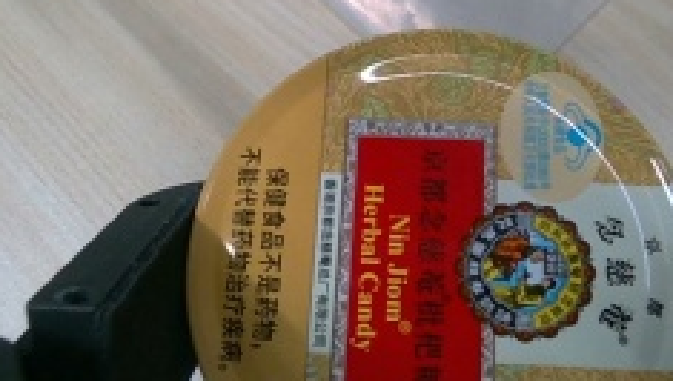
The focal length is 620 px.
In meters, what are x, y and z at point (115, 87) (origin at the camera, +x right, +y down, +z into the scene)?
(-0.061, -0.029, 0.174)

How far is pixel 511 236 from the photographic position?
2.87 inches

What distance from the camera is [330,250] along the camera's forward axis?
0.07 m

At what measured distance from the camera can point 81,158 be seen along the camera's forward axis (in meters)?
0.17

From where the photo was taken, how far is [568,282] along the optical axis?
2.80 inches

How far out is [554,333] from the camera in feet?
0.23

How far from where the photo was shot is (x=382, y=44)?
0.08 metres

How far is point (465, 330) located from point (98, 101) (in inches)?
5.36

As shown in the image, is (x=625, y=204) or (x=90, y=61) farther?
(x=90, y=61)

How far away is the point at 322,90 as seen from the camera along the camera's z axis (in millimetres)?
79

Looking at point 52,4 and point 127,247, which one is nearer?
point 127,247

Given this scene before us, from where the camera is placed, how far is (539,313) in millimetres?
71

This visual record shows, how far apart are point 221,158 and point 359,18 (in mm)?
107

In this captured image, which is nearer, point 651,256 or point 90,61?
point 651,256

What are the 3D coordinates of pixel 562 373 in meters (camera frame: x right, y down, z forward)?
(0.026, 0.021, 0.069)

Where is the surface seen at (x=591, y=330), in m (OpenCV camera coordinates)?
(0.029, 0.016, 0.070)

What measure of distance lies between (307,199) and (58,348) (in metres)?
0.03

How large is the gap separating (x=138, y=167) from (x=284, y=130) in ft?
0.33

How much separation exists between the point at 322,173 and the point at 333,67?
0.01 m

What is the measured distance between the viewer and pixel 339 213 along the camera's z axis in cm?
7.5
